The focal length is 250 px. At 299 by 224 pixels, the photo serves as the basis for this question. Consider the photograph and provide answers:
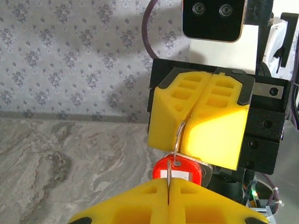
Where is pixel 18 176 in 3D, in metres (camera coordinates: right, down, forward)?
(-0.283, 0.138, 0.549)

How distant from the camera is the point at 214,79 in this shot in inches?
5.61

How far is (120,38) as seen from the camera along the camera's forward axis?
0.68m

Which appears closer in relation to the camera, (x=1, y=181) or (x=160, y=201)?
(x=160, y=201)

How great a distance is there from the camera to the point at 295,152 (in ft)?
1.93

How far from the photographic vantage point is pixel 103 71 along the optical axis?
0.73m

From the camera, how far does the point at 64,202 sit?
19.14 inches

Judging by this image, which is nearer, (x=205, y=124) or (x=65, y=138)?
(x=205, y=124)

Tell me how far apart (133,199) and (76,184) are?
0.49m

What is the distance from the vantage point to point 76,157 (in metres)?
0.60

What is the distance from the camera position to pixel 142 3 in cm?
62.2

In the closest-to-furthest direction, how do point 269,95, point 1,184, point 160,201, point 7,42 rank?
point 160,201
point 269,95
point 1,184
point 7,42

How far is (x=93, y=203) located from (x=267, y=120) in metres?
0.41

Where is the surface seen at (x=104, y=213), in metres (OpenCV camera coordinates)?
(-0.012, 0.028, 0.069)

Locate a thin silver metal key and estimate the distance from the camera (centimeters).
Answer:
[168,183], 8.4 centimeters

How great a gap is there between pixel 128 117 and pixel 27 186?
35.9cm

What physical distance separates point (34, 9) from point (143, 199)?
0.73m

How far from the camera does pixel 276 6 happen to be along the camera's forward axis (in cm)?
59.1
